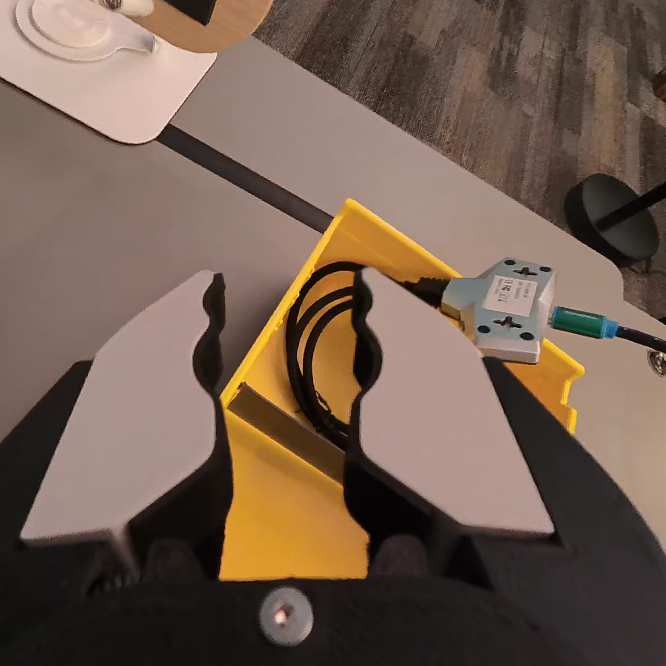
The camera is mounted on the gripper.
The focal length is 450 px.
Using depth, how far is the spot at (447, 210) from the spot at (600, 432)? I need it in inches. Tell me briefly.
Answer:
The Euclidean distance from the spot at (447, 210) to the spot at (600, 432) measures 10.7 in.
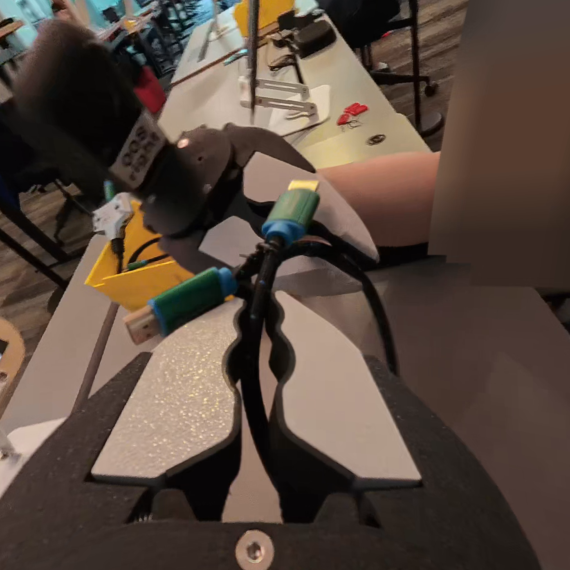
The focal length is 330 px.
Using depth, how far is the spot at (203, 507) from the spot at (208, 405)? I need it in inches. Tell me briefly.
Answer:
The Euclidean distance from the spot at (203, 507) to the spot at (208, 405) measures 11.7 in.
